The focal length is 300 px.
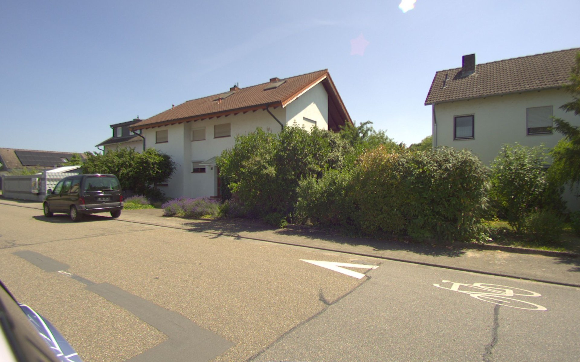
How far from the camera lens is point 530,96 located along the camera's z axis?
14380 mm

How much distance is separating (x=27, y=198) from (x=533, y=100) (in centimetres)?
3282

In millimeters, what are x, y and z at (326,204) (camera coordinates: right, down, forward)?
(1177, 680, 8620)

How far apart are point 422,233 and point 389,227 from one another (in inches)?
31.7

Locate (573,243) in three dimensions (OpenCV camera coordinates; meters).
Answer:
(6.61, 1.41, 6.91)

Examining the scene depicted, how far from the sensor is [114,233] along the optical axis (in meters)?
9.16

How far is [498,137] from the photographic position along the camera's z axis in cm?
1501

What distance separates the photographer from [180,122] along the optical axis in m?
19.3

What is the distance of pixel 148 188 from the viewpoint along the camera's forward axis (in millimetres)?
22573

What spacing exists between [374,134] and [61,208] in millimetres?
18610

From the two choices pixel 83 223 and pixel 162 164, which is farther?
pixel 162 164

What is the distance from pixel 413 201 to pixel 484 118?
444 inches

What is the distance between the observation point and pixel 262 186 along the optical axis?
1016 centimetres

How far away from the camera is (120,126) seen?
115 feet

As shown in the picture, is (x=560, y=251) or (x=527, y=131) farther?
(x=527, y=131)

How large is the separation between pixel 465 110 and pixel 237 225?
43.7 ft

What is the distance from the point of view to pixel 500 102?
15.0 meters

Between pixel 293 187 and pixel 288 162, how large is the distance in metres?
0.84

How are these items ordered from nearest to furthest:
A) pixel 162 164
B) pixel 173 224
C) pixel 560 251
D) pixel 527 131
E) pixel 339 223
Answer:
1. pixel 560 251
2. pixel 339 223
3. pixel 173 224
4. pixel 527 131
5. pixel 162 164

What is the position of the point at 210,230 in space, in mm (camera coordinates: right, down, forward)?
(-2406, 1579, 9677)

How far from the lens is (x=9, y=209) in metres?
18.0

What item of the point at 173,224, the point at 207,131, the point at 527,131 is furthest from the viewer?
the point at 207,131
